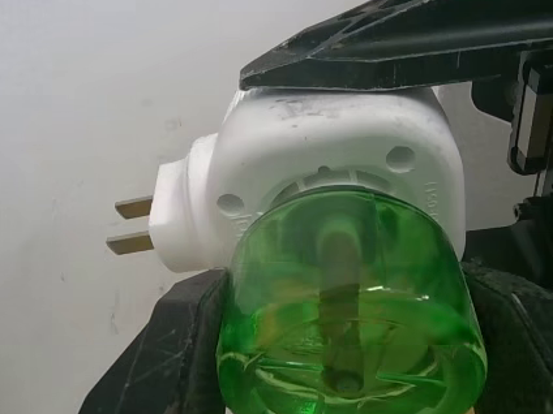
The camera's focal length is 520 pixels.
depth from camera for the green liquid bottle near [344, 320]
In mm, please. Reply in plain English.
From the viewpoint of this photo, the green liquid bottle near [344, 320] is 74 millimetres away.
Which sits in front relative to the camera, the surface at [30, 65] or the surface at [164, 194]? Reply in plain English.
Of the surface at [30, 65] and the surface at [164, 194], the shallower in depth is the surface at [164, 194].
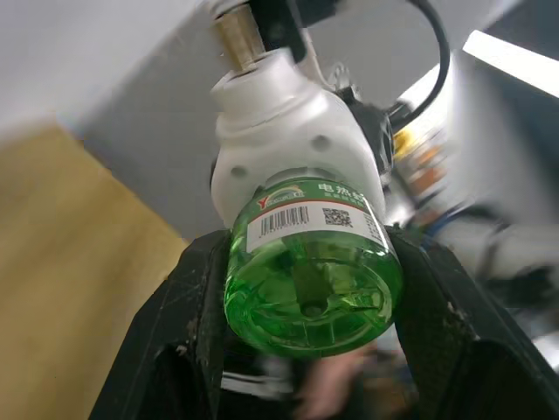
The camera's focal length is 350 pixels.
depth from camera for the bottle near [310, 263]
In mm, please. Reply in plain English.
From the viewpoint of this photo, the bottle near [310, 263] is 70 millimetres away.
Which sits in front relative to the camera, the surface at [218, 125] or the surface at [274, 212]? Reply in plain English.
Of the surface at [218, 125] and the surface at [274, 212], the shallower in depth is the surface at [274, 212].
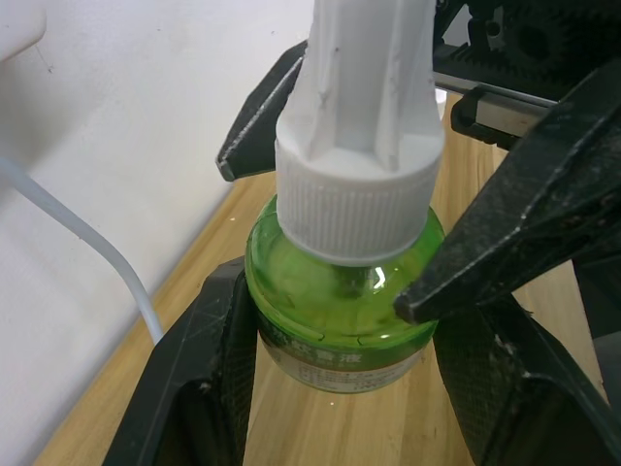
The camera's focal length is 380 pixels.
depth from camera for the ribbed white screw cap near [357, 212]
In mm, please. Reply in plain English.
From the viewpoint of this photo, the ribbed white screw cap near [357, 212] is 54 millimetres away.
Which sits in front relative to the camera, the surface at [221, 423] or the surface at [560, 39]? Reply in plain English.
Of the surface at [221, 423] and the surface at [560, 39], the shallower in depth is the surface at [221, 423].
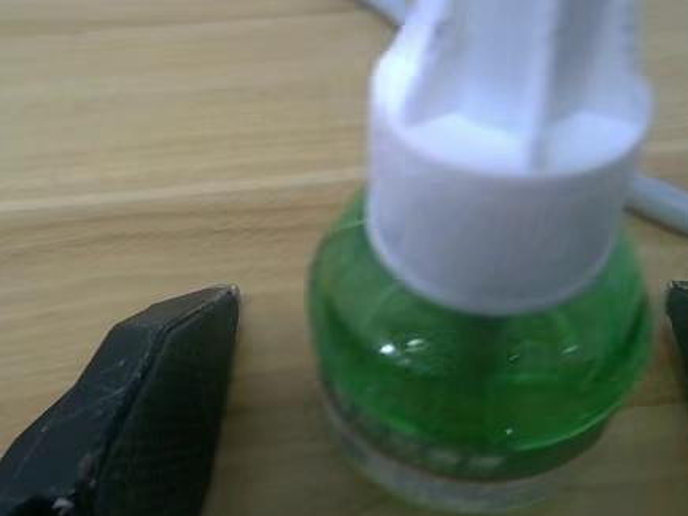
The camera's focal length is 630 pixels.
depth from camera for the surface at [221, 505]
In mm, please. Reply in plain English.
From the viewpoint of this photo, the surface at [221, 505] is 92 millimetres away.
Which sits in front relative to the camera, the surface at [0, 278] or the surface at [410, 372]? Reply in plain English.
Of the surface at [0, 278] and the surface at [410, 372], the shallower in depth is the surface at [410, 372].
